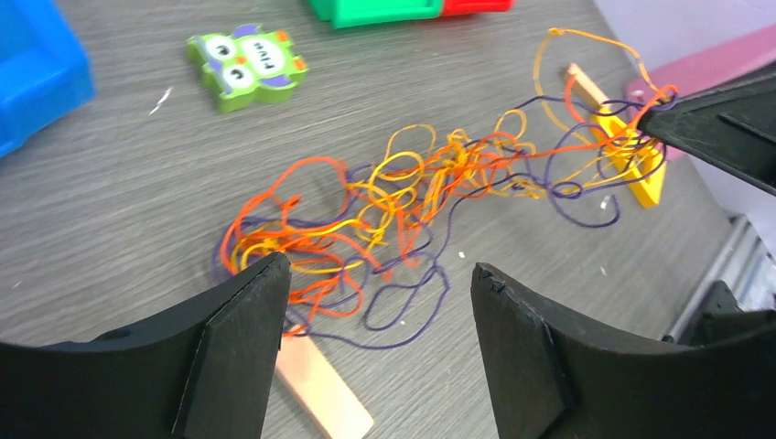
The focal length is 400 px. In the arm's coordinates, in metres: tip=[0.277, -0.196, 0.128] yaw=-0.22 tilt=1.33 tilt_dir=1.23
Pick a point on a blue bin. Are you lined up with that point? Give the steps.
Blue bin: pixel (47, 87)
Going straight down, the gripper lands at: (296, 319)
Gap right in the picture ≈ -0.137 m
Gap up in the picture ≈ 0.081 m
Picture right, in the arm's axes = (cos(yaw), sin(yaw)) = (cos(-0.22), sin(-0.22)) = (0.976, -0.218)
Picture up, in the arm's axes = (-sin(yaw), cos(yaw)) = (0.218, 0.976)
Move = gap right × picture right + gap up × picture up = -0.137 × (0.976, -0.218) + 0.081 × (0.218, 0.976) = (-0.116, 0.109) m
Goal = tip + move = (0.277, -0.196) + (-0.116, 0.109) = (0.161, -0.087) m
Length of the move = √((-0.116)² + 0.109²) = 0.159 m
Lined up (within 0.02 m)? 0.159 ≥ 0.02, so no
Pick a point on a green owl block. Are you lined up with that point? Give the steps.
Green owl block: pixel (254, 70)
Going straight down, the gripper lands at: (296, 319)
Gap right in the picture ≈ -0.052 m
Gap up in the picture ≈ 0.158 m
Picture right, in the arm's axes = (cos(yaw), sin(yaw)) = (cos(-0.22), sin(-0.22)) = (0.976, -0.218)
Picture up, in the arm's axes = (-sin(yaw), cos(yaw)) = (0.218, 0.976)
Move = gap right × picture right + gap up × picture up = -0.052 × (0.976, -0.218) + 0.158 × (0.218, 0.976) = (-0.016, 0.166) m
Goal = tip + move = (0.277, -0.196) + (-0.016, 0.166) = (0.261, -0.030) m
Length of the move = √((-0.016)² + 0.166²) = 0.167 m
Lined up (within 0.02 m)? 0.167 ≥ 0.02, so no
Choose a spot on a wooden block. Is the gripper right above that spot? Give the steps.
Wooden block: pixel (324, 395)
Going straight down, the gripper lands at: (296, 319)
Gap right in the picture ≈ 0.018 m
Gap up in the picture ≈ -0.042 m
Picture right, in the arm's axes = (cos(yaw), sin(yaw)) = (cos(-0.22), sin(-0.22)) = (0.976, -0.218)
Picture up, in the arm's axes = (-sin(yaw), cos(yaw)) = (0.218, 0.976)
Move = gap right × picture right + gap up × picture up = 0.018 × (0.976, -0.218) + (-0.042) × (0.218, 0.976) = (0.008, -0.045) m
Goal = tip + move = (0.277, -0.196) + (0.008, -0.045) = (0.285, -0.241) m
Length of the move = √(0.008² + (-0.045)²) = 0.046 m
Lined up (within 0.02 m)? 0.046 ≥ 0.02, so no
